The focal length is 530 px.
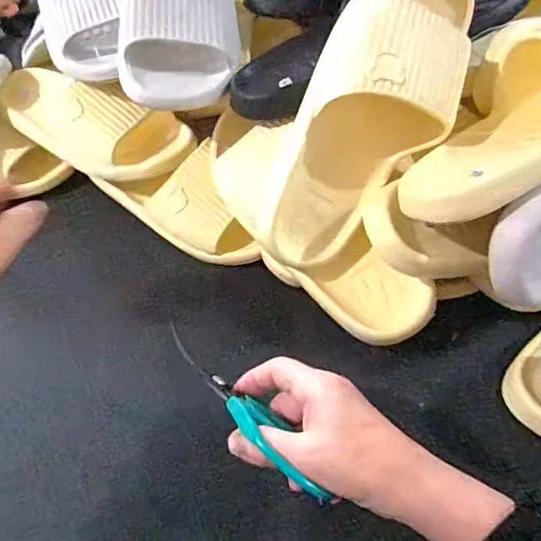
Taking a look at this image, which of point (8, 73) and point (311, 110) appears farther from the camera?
point (8, 73)

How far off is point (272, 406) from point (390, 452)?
3.68 inches

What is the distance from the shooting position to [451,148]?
1.344ft

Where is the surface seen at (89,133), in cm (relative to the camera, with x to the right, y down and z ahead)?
(-20.2, -15.2, 56.7)

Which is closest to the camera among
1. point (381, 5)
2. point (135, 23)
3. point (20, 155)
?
point (381, 5)

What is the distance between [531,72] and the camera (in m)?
0.430

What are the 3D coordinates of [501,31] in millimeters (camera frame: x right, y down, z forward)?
(181, -191, 443)

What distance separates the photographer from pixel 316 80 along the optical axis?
383 mm

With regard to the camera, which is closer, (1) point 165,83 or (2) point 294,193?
(2) point 294,193

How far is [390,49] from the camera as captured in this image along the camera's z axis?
0.361 meters

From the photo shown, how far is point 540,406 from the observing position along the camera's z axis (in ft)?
1.246

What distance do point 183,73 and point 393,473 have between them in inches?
14.18

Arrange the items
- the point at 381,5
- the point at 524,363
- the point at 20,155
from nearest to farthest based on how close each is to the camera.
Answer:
the point at 381,5 < the point at 524,363 < the point at 20,155

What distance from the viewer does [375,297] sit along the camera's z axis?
0.430 meters

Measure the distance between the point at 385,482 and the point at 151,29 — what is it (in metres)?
0.403

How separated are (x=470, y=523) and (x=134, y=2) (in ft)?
1.512

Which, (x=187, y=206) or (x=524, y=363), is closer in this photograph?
(x=524, y=363)

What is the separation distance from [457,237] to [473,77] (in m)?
0.133

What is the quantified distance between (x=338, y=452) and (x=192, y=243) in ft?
0.868

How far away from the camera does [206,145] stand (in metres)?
0.497

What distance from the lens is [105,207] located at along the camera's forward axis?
1.896 ft

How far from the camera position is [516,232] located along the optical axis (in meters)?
0.358

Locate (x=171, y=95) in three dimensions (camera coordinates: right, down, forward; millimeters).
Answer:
(-91, -156, 465)
